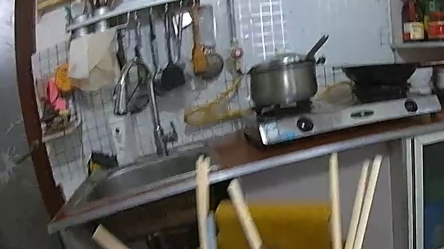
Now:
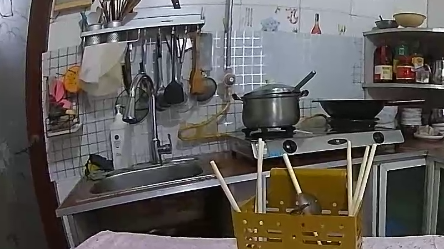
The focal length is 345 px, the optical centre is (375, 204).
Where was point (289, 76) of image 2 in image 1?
[304, 42]
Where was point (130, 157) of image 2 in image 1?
[136, 149]
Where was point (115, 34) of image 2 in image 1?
[103, 22]
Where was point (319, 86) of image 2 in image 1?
[342, 50]
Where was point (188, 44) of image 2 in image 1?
[186, 19]
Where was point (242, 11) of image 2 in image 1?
out of view
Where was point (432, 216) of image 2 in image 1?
out of view
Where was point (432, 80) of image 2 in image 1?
out of view
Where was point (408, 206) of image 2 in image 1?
out of view
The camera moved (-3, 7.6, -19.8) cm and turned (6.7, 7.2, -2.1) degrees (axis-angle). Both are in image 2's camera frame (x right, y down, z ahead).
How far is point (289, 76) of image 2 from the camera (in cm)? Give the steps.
Match in image 1: (304, 42)
Lens distortion: too large to triangulate
Estimated depth ≈ 168.0 cm
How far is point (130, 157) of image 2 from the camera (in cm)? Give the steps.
Match in image 1: (136, 149)
Lens distortion: too large to triangulate
Estimated depth ≈ 125.7 cm
